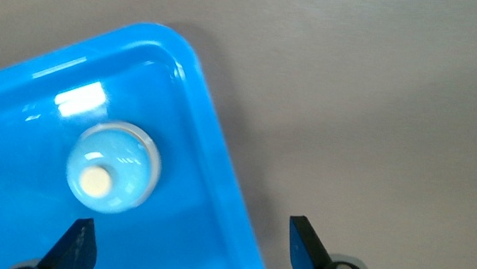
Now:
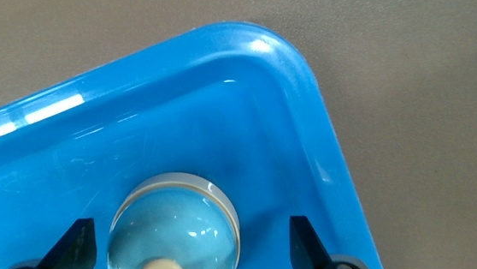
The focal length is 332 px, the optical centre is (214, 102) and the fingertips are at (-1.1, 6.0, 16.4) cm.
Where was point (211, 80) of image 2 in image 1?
[138, 60]
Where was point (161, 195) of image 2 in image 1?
[108, 133]
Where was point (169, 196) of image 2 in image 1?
[112, 134]
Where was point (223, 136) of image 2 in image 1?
[151, 100]
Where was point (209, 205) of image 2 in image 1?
[135, 141]
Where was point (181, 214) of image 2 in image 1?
[116, 145]
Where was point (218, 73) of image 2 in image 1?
[145, 56]
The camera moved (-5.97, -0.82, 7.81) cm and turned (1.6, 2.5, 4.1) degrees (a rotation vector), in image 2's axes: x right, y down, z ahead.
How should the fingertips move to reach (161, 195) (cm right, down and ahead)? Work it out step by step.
Match in image 1: (108, 133)
Lens distortion: small
With the camera's turn undone = (108, 133) rotated by (-1.6, -2.5, -4.1) degrees = (94, 151)
Disparity in x = 94 − 161 = -67 px
Pixels from centre = 94 − 214 = -120 px
Depth = (focal length × move right − pixels from centre × move ahead) / disparity = (332 × (-5.97) − (-120) × 7.81) / (-67) = (-1982.04 − (-937.2)) / (-67) = -1044.84 / (-67) = 15.6 cm
Right of the camera = (x − centre x) × depth / focal length = (161 − 214) × 15.6 / 332 = -2.5 cm
Down from the camera = (y − centre y) × depth / focal length = (195 − 102) × 15.6 / 332 = 4.4 cm
Offset = (right, down, depth) − fingertips = (-2.5, 4.4, 15.6) − (-1.1, 6.0, 16.4) = (-1.4, -1.6, -0.8) cm
Between the fingers? maybe
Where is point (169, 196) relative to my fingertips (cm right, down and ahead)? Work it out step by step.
Match in image 1: (112, 134)
Lens distortion: small
With the camera's turn undone = (112, 134) rotated by (-1.6, -2.5, -4.1) degrees = (98, 152)
Disparity in x = 98 − 169 = -71 px
Pixels from centre = 98 − 214 = -116 px
Depth = (focal length × move right − pixels from centre × move ahead) / disparity = (332 × (-5.97) − (-116) × 7.81) / (-71) = (-1982.04 − (-905.96)) / (-71) = -1076.08 / (-71) = 15.2 cm
Right of the camera = (x − centre x) × depth / focal length = (169 − 214) × 15.2 / 332 = -2.1 cm
Down from the camera = (y − centre y) × depth / focal length = (196 − 102) × 15.2 / 332 = 4.3 cm
Offset = (right, down, depth) − fingertips = (-2.1, 4.3, 15.2) − (-1.1, 6.0, 16.4) = (-1.0, -1.7, -1.2) cm
Between the fingers? no
